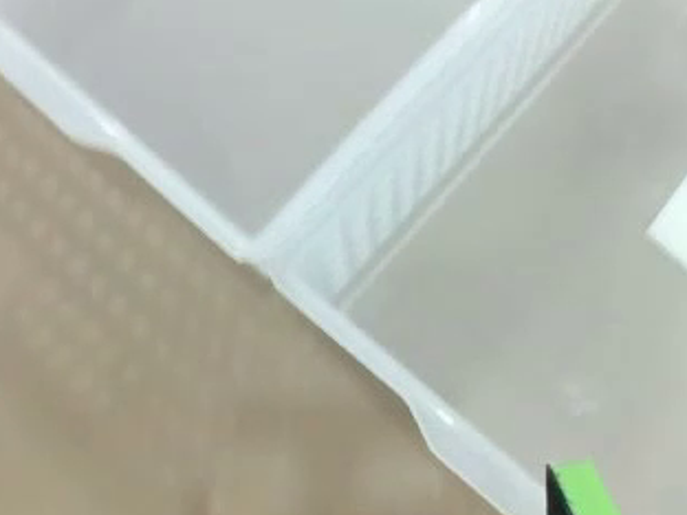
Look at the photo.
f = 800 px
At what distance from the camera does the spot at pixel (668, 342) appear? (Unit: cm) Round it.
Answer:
Roughly 30 cm from the viewpoint.
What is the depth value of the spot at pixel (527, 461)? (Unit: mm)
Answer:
That's 285 mm.
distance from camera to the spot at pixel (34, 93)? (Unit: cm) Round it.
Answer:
Depth: 25 cm.
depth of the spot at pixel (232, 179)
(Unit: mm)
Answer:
Approximately 310 mm.
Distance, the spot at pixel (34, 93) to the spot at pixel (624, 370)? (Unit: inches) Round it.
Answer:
I'd say 9 in.
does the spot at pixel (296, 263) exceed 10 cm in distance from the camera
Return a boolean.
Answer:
True
